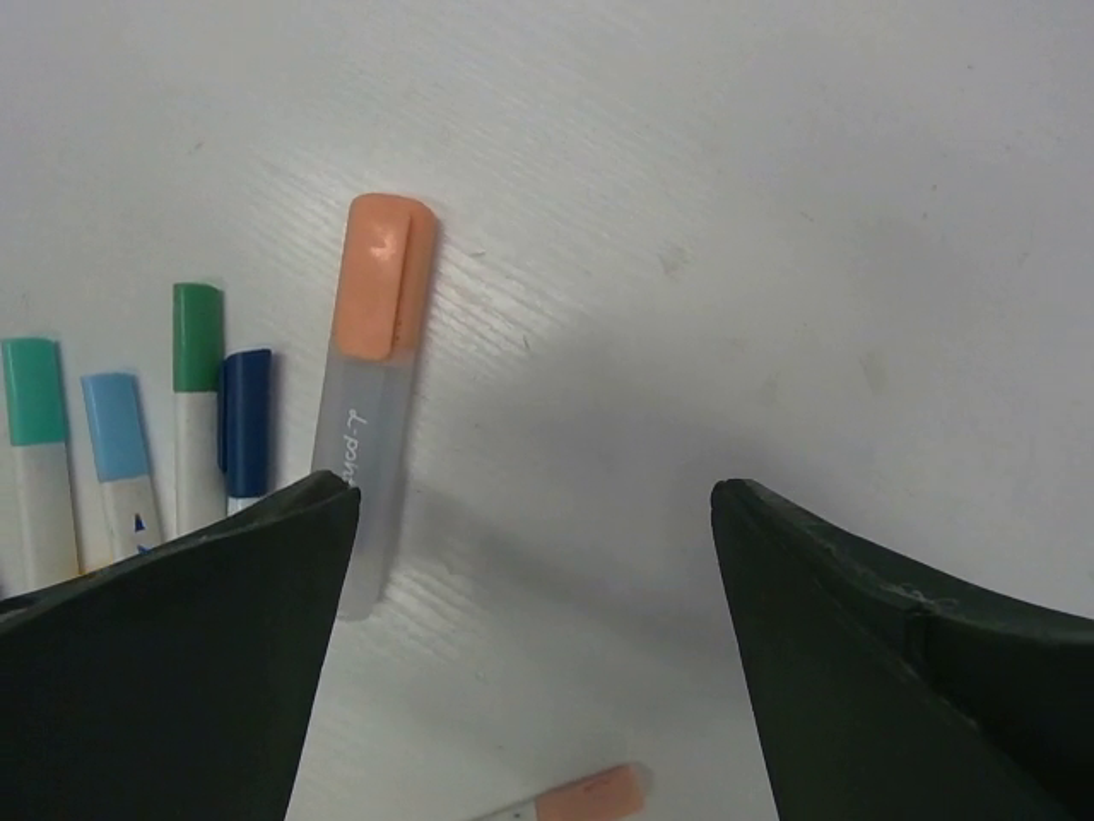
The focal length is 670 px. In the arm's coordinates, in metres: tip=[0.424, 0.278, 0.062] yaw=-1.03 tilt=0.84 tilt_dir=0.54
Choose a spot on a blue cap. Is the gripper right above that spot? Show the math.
Blue cap: at (111, 402)
Going straight down, the gripper lands at: (533, 464)
Offset right in the picture ≈ -0.119 m
Offset up in the picture ≈ 0.017 m
Picture right, in the arm's axes = (cos(yaw), sin(yaw)) = (cos(-1.03), sin(-1.03)) = (0.515, -0.857)
Picture up, in the arm's axes = (-sin(yaw), cos(yaw)) = (0.857, 0.515)
Move = offset right × picture right + offset up × picture up = -0.119 × (0.515, -0.857) + 0.017 × (0.857, 0.515) = (-0.047, 0.111) m
Goal = tip + move = (0.424, 0.278) + (-0.047, 0.111) = (0.377, 0.389) m
Length of the move = √((-0.047)² + 0.111²) = 0.121 m
Lined up (within 0.02 m)? 0.121 ≥ 0.02, so no
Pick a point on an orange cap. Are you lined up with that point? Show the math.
Orange cap: at (388, 230)
Going straight down, the gripper lands at: (533, 464)
Offset right in the picture ≈ -0.039 m
Offset up in the picture ≈ 0.064 m
Picture right, in the arm's axes = (cos(yaw), sin(yaw)) = (cos(-1.03), sin(-1.03)) = (0.515, -0.857)
Picture up, in the arm's axes = (-sin(yaw), cos(yaw)) = (0.857, 0.515)
Move = offset right × picture right + offset up × picture up = -0.039 × (0.515, -0.857) + 0.064 × (0.857, 0.515) = (0.035, 0.066) m
Goal = tip + move = (0.424, 0.278) + (0.035, 0.066) = (0.459, 0.344) m
Length of the move = √(0.035² + 0.066²) = 0.075 m
Lined up (within 0.02 m)? 0.075 ≥ 0.02, so no
